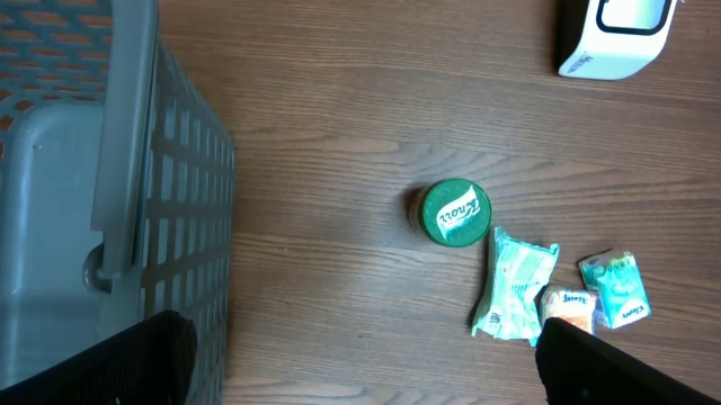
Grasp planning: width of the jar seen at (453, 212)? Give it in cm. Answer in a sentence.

The width of the jar seen at (453, 212) is 6.6 cm.

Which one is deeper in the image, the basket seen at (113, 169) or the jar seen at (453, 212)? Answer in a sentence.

Given the jar seen at (453, 212) and the basket seen at (113, 169), the farther one from the lens is the jar.

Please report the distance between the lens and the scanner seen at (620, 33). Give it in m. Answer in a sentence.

The scanner seen at (620, 33) lies at roughly 0.372 m from the camera.

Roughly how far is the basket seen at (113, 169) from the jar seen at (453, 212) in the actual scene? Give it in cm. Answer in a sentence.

The estimated distance from the jar seen at (453, 212) to the basket seen at (113, 169) is 26.4 cm.

